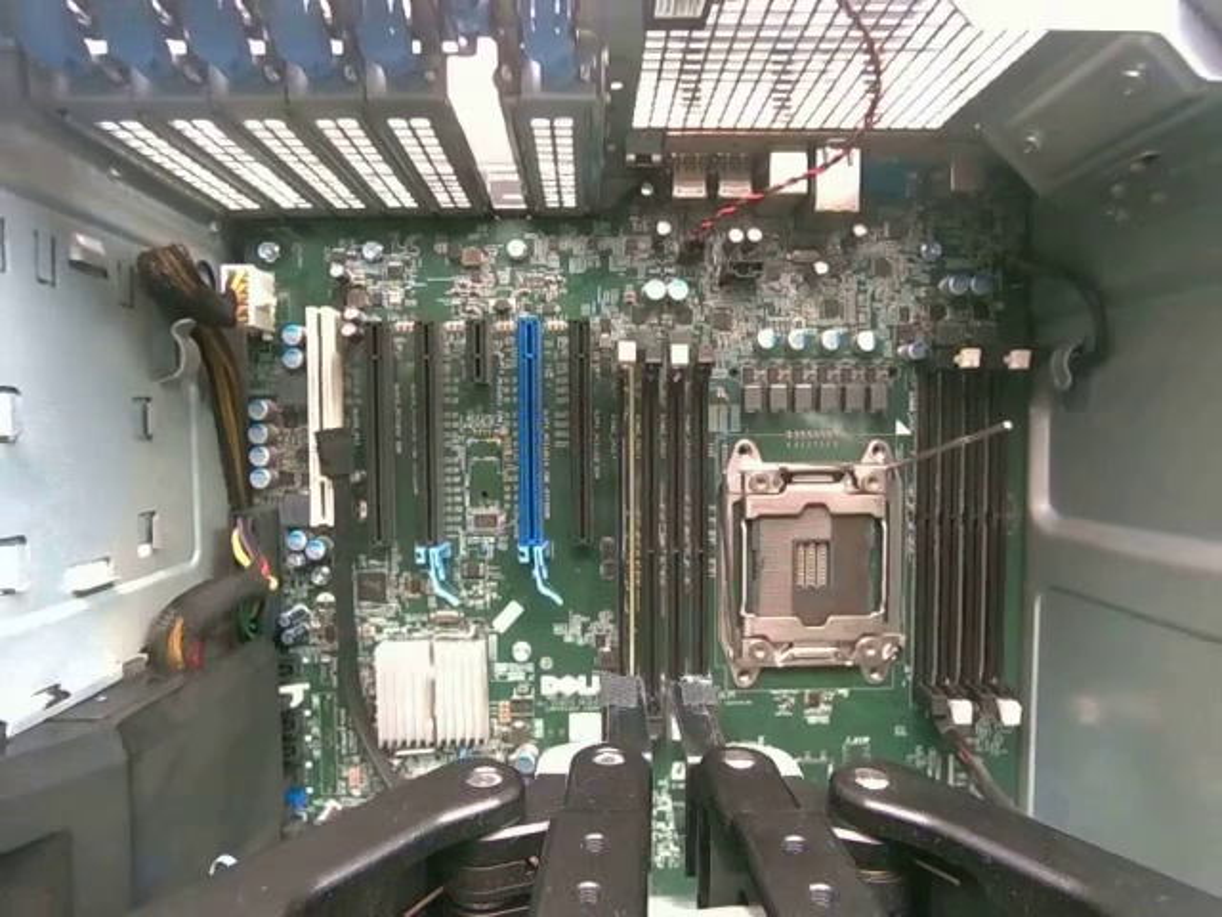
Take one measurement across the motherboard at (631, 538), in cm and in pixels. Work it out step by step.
Real span ≈ 31.2 cm
Edge pixels: (286, 572), (1022, 501)
Apparent span = √((1022 - 286)² + (572 - 501)²) = 739 px
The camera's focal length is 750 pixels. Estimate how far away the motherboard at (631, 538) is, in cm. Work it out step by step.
Distance from the camera = focal length · real span / apparent span = 750 · 31.2 / 739 = 31.7 cm
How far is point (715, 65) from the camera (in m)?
0.22
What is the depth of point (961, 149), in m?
0.28
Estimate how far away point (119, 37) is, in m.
0.19
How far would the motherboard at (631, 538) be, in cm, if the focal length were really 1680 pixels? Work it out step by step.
Distance from the camera = focal length · real span / apparent span = 1680 · 31.2 / 739 = 70.9 cm
